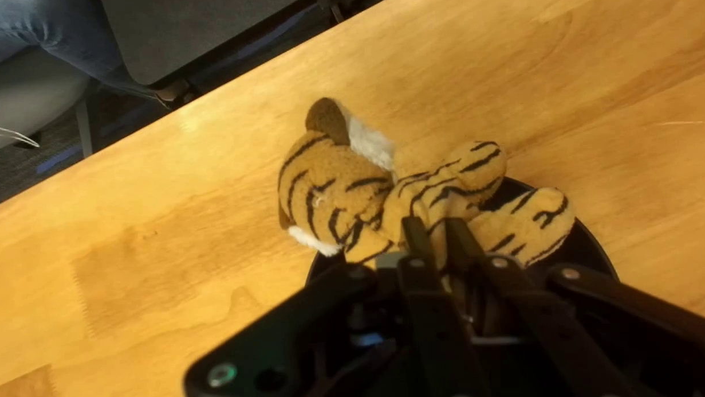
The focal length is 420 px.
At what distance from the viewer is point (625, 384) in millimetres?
73

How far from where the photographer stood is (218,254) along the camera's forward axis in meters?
0.330

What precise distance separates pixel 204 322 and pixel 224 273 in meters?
0.041

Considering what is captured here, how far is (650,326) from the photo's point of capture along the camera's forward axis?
9.9 centimetres

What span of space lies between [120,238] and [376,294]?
30.5 cm

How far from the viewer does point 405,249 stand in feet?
0.489

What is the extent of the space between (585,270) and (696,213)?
20.4 centimetres

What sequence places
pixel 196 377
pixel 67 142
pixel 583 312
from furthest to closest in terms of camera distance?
1. pixel 67 142
2. pixel 583 312
3. pixel 196 377

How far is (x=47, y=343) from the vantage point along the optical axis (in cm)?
35.8

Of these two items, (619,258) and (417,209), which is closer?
(417,209)

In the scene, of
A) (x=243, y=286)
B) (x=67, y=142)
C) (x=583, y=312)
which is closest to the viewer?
(x=583, y=312)

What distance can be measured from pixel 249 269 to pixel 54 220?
0.615 feet

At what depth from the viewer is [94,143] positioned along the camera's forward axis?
1124 mm

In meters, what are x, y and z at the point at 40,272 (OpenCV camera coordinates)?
(-0.270, 0.064, 0.365)

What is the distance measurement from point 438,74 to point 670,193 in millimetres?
168

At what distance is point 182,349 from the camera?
33.0cm

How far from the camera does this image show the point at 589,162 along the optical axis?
278 millimetres

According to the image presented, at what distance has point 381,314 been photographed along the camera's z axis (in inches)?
4.79

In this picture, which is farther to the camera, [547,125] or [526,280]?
[547,125]

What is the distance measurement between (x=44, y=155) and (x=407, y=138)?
124.8 cm

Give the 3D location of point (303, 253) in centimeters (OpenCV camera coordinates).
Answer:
(-3.7, 4.1, 31.5)

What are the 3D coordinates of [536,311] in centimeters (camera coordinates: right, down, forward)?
(4.2, 2.6, 9.6)
